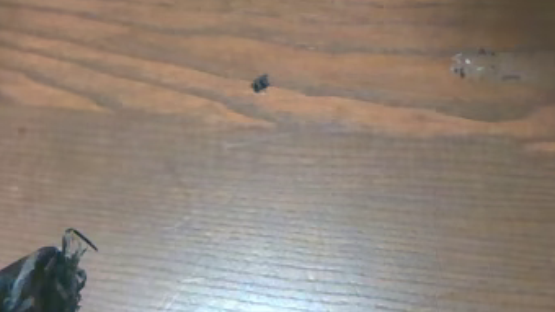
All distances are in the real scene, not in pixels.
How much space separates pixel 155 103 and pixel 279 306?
0.138 meters

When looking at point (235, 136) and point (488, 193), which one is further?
point (235, 136)

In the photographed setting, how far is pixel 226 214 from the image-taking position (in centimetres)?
31.3

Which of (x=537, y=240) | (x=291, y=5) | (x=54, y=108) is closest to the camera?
(x=537, y=240)

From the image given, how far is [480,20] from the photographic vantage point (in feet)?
0.929

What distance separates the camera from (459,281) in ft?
0.923

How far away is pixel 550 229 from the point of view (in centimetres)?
27.1

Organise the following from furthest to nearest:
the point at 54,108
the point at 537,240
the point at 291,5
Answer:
the point at 54,108 > the point at 291,5 > the point at 537,240

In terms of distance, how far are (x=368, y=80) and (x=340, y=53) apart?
23 mm

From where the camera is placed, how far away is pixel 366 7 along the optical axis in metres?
0.299

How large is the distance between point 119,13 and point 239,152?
0.387ft

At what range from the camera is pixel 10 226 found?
1.129ft

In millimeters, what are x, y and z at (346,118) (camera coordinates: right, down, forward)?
(40, -22, 299)

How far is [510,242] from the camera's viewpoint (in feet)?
0.905

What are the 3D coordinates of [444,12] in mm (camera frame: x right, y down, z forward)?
(95, -82, 288)

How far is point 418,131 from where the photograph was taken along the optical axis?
28.9cm

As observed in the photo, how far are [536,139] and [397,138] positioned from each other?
7.4 centimetres

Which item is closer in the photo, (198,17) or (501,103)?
(501,103)

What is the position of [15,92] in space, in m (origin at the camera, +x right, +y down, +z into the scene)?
(-0.165, -0.041, 0.349)

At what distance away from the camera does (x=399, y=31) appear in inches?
11.56

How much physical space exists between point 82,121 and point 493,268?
25.4 centimetres

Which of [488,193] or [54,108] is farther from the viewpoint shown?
[54,108]

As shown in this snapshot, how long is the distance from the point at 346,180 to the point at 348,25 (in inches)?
3.52
